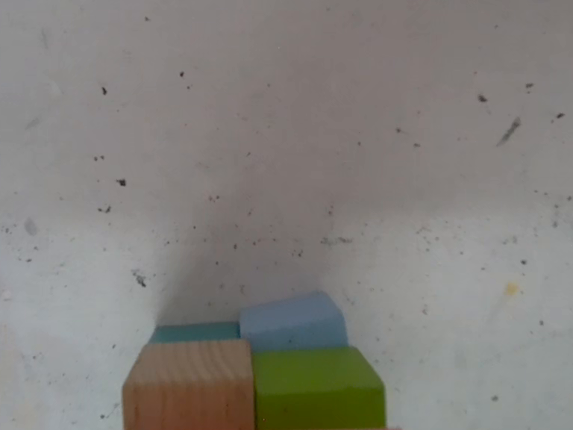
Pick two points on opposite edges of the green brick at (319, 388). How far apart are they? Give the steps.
Actual size ~ 2.9 cm
Edges: (255, 391), (383, 386)
Size in pixels = sqrt((383 - 255)**2 + (391 - 386)**2) = 128 px
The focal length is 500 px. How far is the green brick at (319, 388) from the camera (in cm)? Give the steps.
Depth = focal length * actual size / size in pixels = 500 * 2.9 / 128 = 11.3 cm
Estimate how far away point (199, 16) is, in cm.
16.7
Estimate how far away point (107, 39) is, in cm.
16.6
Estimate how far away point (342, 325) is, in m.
0.143
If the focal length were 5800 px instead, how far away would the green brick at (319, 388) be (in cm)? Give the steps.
Depth = focal length * actual size / size in pixels = 5800 * 2.9 / 128 = 131.4 cm
